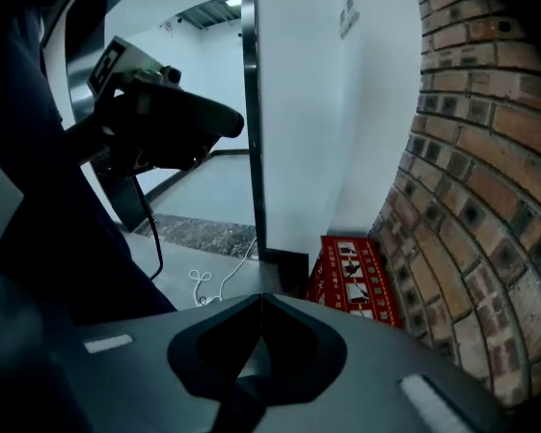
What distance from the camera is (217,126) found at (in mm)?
111

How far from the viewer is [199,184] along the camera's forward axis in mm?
2205

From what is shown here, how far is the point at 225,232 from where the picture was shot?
1351mm

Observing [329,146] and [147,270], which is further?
[147,270]

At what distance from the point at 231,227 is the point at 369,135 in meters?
1.301

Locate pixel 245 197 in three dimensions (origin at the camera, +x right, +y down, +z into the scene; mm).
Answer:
(-322, -251, 1858)

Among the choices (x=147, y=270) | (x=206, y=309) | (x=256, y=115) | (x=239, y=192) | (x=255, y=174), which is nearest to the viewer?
(x=206, y=309)

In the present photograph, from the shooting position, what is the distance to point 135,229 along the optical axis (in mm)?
1368

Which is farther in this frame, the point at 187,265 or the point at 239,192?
the point at 239,192

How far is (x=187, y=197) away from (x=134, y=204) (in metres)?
0.718

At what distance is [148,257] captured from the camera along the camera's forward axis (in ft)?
3.544

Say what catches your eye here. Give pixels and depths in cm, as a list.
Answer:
- white wall (304,123): 51.5 cm

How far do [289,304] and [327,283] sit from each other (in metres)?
0.348

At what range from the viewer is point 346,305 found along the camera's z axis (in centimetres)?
32.0

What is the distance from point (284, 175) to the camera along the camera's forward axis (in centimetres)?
66.6

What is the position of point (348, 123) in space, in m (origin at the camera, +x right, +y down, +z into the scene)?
(0.248, -0.293, 0.392)

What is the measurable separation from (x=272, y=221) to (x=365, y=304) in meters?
0.630

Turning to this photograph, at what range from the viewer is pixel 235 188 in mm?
2058
